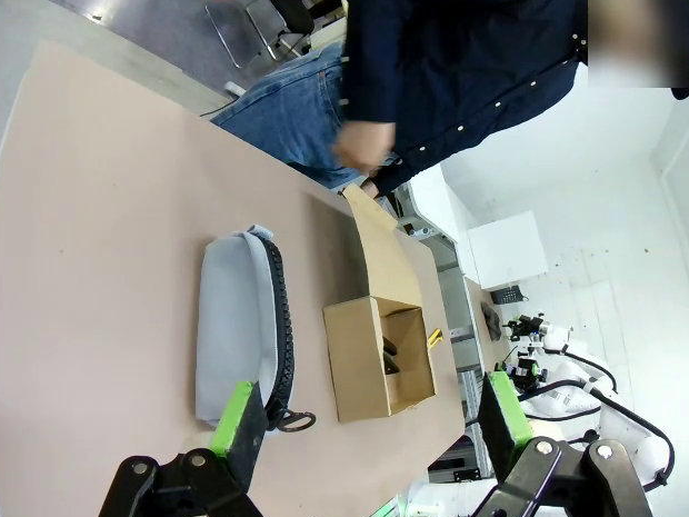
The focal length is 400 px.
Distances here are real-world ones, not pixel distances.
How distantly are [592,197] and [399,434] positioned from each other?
10.770 feet

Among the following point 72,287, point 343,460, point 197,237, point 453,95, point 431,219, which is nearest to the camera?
point 72,287

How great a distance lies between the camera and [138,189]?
385 mm

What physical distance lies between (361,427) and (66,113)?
61.5cm

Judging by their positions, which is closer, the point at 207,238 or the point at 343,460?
the point at 207,238

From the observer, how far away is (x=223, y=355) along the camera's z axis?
1.231 feet

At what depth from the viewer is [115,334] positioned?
32.0 cm

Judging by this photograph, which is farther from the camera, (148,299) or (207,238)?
(207,238)

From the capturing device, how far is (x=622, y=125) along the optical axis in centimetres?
242.1

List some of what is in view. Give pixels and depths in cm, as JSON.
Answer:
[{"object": "pouch", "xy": [237, 330], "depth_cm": 38.3}, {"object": "box", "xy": [353, 375], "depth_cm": 58.6}, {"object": "desk", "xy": [110, 211], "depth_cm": 34.7}]

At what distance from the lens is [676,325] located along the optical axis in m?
2.53

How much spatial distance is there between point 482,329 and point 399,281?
5.360ft

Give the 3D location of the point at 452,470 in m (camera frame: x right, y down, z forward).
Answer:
(0.624, 1.218, 2.036)

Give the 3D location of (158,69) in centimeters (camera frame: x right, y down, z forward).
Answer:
(-83.8, -85.4, 154.4)

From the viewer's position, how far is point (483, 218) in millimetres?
3576

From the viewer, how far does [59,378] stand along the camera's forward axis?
10.20 inches

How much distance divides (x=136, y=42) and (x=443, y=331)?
1.72 meters

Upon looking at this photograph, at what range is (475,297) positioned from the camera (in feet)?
7.19
